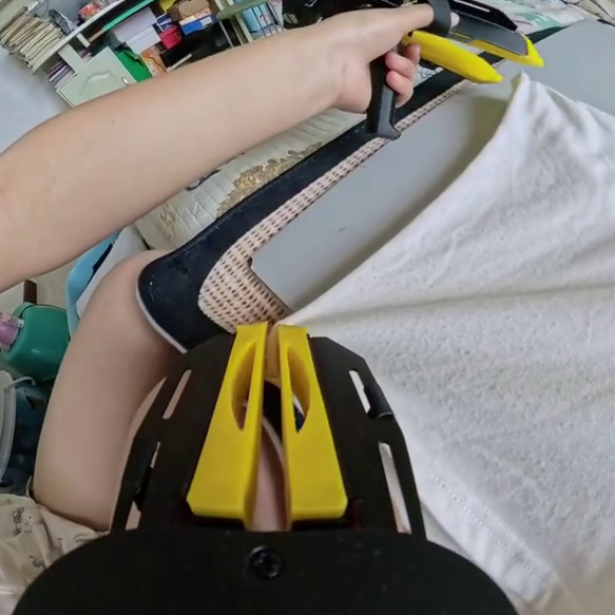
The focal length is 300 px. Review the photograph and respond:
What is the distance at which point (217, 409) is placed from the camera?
0.256ft

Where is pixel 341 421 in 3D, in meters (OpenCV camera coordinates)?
(0.010, 0.031, 0.079)

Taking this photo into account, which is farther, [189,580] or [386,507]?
[386,507]

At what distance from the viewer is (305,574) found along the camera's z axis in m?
0.039

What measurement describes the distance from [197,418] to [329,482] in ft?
0.129

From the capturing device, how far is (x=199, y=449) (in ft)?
0.217

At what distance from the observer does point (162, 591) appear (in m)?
0.032

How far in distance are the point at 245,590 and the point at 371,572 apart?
23 mm

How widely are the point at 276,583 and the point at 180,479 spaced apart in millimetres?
34

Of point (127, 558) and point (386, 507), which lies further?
point (386, 507)

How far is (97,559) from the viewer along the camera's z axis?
0.109ft

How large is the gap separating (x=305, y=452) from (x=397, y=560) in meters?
0.034

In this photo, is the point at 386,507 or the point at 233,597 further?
the point at 386,507

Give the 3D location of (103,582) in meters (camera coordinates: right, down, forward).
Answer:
(-0.035, 0.049, 0.030)

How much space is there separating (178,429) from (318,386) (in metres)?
0.043

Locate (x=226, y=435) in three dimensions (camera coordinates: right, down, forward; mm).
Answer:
(-21, 33, 71)

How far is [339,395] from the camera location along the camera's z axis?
8.8 cm

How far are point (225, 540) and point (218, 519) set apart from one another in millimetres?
12

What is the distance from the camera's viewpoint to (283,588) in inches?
1.43

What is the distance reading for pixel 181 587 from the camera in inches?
1.31

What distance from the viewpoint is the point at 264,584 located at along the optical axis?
0.036 metres
